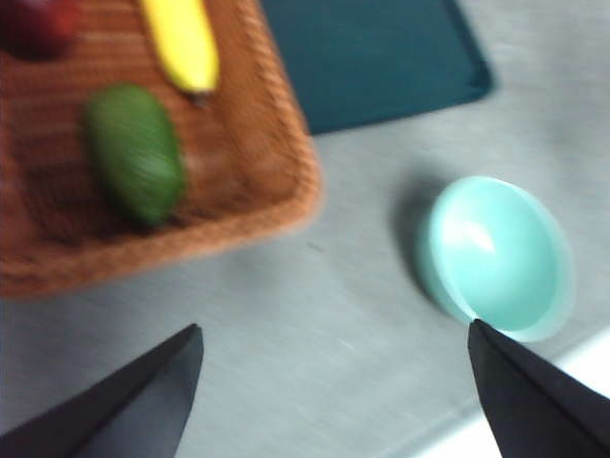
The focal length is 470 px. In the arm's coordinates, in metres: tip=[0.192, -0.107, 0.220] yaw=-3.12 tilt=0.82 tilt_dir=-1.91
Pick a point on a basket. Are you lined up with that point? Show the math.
Basket: pixel (236, 216)
Where the gripper would land if lowered straight down: (224, 386)
Gap right in the picture ≈ -0.010 m (as if seen from straight overhead; perspective puts the point's pixel right of the landing spot)
Gap up in the picture ≈ 0.094 m
Picture right, in the arm's axes = (cos(yaw), sin(yaw)) = (cos(-3.12), sin(-3.12)) = (-1.000, -0.022)
Picture up, in the arm's axes = (-sin(yaw), cos(yaw)) = (0.022, -1.000)
Move = gap right × picture right + gap up × picture up = -0.010 × (-1.000, -0.022) + 0.094 × (0.022, -1.000) = (0.012, -0.094) m
Goal = tip + move = (0.192, -0.107) + (0.012, -0.094) = (0.204, -0.201) m
Distance to move = √(0.012² + (-0.094)²) = 0.095 m
Lined up (within 0.02 m)? 0.095 ≥ 0.02, so no
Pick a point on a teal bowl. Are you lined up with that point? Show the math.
Teal bowl: pixel (496, 259)
Where the gripper would land if lowered straight down: (224, 386)
Gap right in the picture ≈ 0.220 m
Gap up in the picture ≈ 0.108 m
Picture right, in the arm's axes = (cos(yaw), sin(yaw)) = (cos(-3.12), sin(-3.12)) = (-1.000, -0.022)
Picture up, in the arm's axes = (-sin(yaw), cos(yaw)) = (0.022, -1.000)
Move = gap right × picture right + gap up × picture up = 0.220 × (-1.000, -0.022) + 0.108 × (0.022, -1.000) = (-0.218, -0.113) m
Goal = tip + move = (0.192, -0.107) + (-0.218, -0.113) = (-0.026, -0.220) m
Distance to move = √((-0.218)² + (-0.113)²) = 0.246 m
Lined up (within 0.02 m)? 0.246 ≥ 0.02, so no
